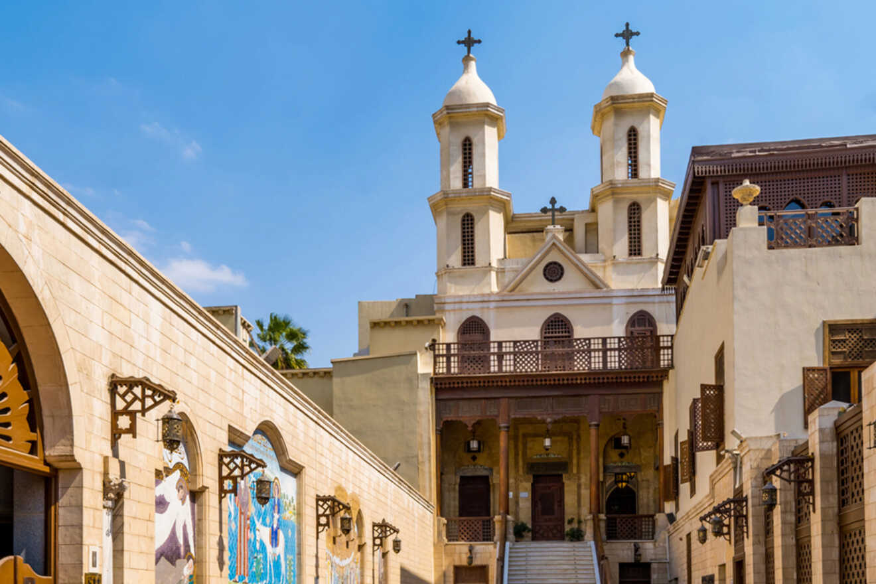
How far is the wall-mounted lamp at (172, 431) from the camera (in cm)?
918.8
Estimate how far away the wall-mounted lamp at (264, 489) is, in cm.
1228.9
